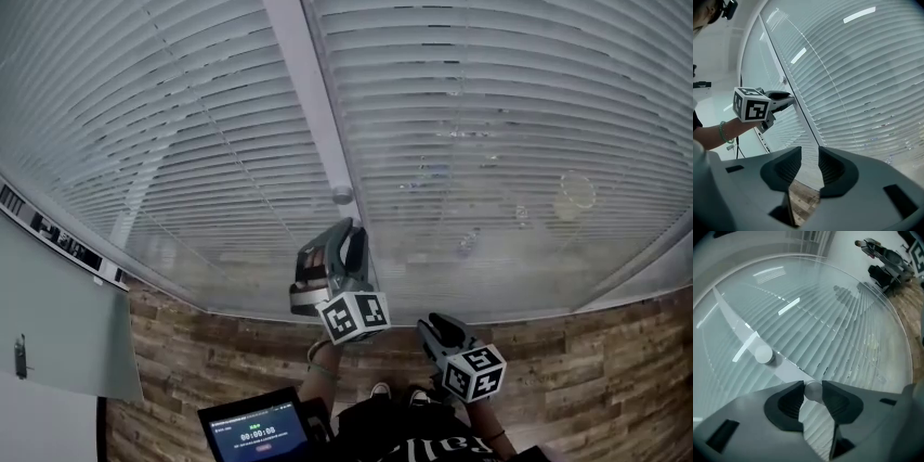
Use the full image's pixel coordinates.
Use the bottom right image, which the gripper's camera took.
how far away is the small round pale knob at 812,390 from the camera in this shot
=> 3.7 inches.
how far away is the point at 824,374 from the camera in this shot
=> 6.1 inches.
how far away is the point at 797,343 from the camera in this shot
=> 6.6 inches.
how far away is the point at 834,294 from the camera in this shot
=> 10.9 inches.
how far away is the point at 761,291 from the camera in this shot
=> 8.0 inches.
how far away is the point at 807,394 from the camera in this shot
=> 3.7 inches.
